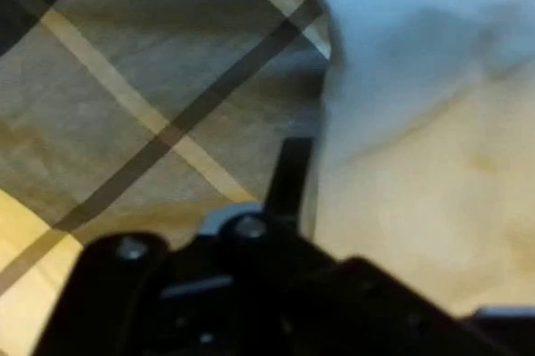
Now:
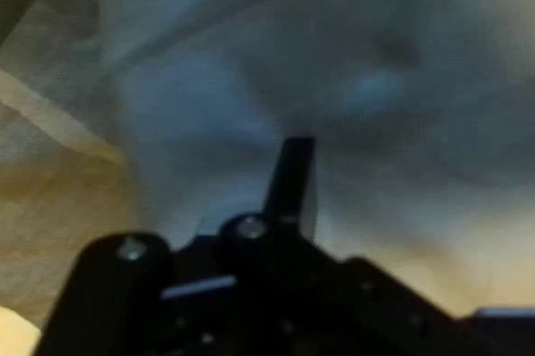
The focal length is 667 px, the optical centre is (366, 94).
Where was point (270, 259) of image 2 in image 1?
on the gripper
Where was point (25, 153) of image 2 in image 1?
[194, 196]
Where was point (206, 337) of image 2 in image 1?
on the gripper
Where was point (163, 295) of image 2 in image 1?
on the gripper
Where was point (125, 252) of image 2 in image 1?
on the gripper
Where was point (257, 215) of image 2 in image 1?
on the gripper
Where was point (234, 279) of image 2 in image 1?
on the gripper
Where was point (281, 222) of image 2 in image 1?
on the gripper
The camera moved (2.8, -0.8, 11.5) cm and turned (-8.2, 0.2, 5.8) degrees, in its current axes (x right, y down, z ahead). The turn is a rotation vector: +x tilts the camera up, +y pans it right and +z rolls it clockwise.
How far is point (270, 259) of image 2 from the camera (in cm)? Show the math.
In image 1: it moves with the camera, so can't triangulate
Depth: about 10.6 cm
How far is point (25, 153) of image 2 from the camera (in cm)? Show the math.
In image 1: (194, 196)
Lens distortion: small
Without the rotation = (194, 196) rotated by (8.2, -0.2, -5.8) degrees = (200, 117)
Parallax in x = 200 - 25 = 175 px
Pixels from centre = 200 - 366 = -166 px
Depth = (focal length * move right - pixels from centre * move ahead) / parallax = (667 * 2.8 - (-166) * 11.5) / 175 = (1867.6 - (-1909)) / 175 = 3776.6 / 175 = 21.6 cm
